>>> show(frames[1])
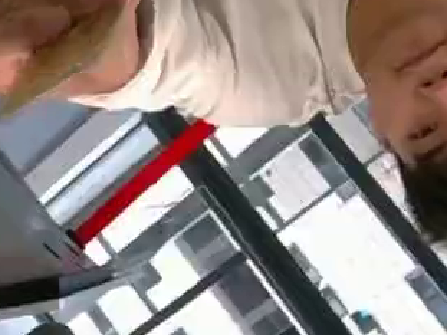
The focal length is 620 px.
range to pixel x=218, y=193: 11 ft
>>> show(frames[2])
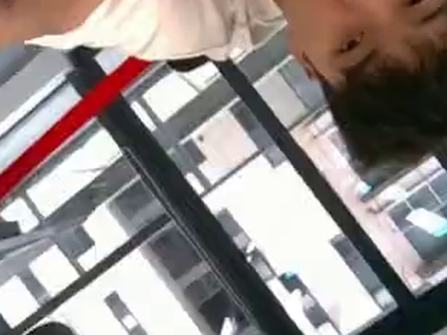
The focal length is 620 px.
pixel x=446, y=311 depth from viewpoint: 11 ft
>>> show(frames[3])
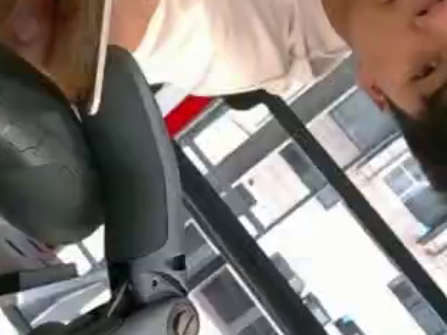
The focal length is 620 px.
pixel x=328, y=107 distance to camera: 11 ft
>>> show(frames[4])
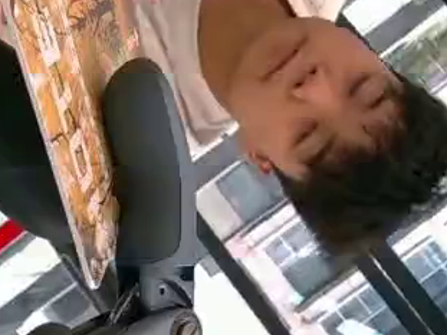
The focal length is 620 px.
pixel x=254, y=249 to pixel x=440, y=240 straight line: 3 ft
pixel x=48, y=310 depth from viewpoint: 11 ft
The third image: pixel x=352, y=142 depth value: 11 ft
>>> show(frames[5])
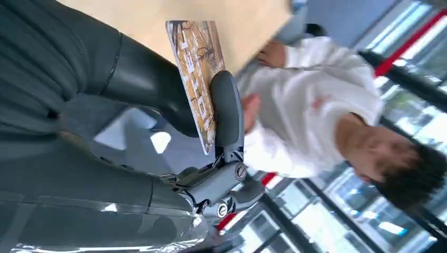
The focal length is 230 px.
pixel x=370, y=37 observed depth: 11 ft
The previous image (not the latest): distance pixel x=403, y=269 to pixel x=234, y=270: 3 ft
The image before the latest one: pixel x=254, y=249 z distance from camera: 11 ft
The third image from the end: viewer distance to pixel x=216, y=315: 12 ft
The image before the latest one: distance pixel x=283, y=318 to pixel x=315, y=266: 1 ft
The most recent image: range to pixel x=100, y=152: 5 ft
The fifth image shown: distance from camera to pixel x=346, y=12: 8 ft
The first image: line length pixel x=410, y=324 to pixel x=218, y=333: 3 ft
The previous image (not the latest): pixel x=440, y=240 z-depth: 11 ft
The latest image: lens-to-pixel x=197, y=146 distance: 8 ft
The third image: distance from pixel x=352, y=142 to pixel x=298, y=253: 2 ft
